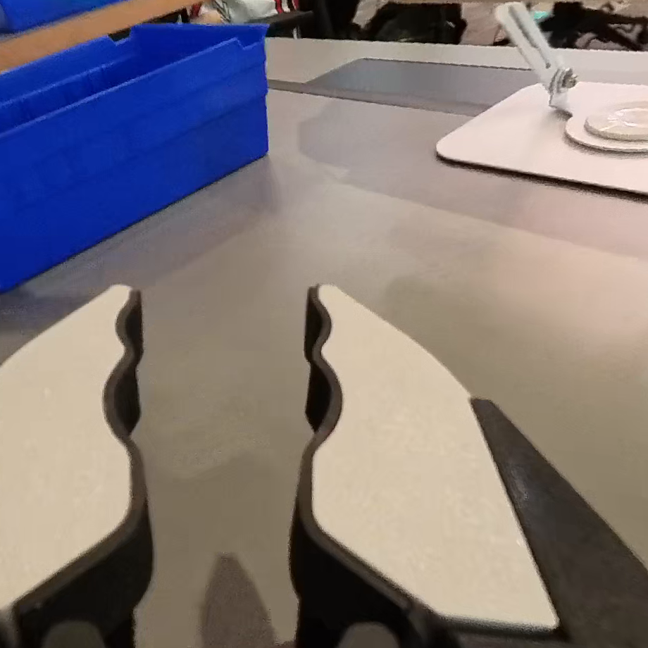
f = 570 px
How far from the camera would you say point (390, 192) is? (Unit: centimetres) Point (390, 192) sits about 42.3 cm away.
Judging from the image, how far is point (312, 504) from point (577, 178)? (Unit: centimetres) About 37.4 cm.
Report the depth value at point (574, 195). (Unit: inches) Roughly 15.3 in from the viewpoint.
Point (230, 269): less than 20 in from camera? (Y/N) Y.
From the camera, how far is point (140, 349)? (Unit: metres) I'd estimate 0.120 m.
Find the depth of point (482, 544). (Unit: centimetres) 7.3 cm.
